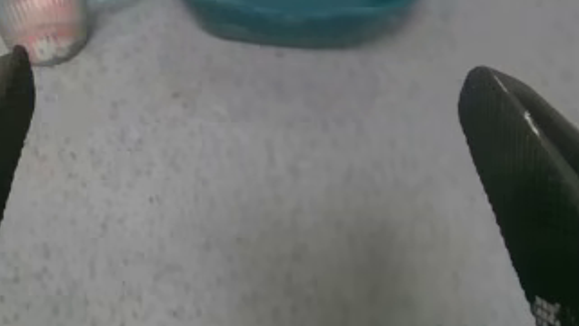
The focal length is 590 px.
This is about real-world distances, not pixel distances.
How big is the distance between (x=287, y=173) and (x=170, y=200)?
0.086 meters

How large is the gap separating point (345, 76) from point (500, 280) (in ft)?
0.599

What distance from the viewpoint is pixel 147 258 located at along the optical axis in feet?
1.264

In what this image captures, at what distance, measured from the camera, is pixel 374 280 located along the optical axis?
403 millimetres

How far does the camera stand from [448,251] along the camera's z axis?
1.375 feet

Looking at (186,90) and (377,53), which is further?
(377,53)

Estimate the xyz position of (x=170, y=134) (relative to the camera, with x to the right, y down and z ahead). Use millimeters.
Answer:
(-89, -22, 432)

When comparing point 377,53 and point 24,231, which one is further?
point 377,53

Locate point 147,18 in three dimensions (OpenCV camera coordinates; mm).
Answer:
(-121, -123, 481)

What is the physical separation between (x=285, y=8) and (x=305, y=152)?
13.9cm

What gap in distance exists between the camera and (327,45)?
0.479m

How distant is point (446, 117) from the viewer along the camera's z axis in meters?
0.471

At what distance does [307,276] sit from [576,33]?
325mm

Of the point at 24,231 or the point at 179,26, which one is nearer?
the point at 24,231

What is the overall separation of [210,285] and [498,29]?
33.0 centimetres

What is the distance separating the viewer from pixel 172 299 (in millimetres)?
376

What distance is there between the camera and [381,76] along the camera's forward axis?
0.483 metres

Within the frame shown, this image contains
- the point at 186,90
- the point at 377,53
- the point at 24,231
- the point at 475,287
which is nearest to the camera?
the point at 24,231

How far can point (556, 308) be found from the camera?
0.100 m

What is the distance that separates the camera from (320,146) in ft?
1.459

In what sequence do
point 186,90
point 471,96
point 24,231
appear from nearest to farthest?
point 471,96 → point 24,231 → point 186,90

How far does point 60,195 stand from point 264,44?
7.89 inches

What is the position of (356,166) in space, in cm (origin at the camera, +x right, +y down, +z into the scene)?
(4.7, 0.2, 44.0)
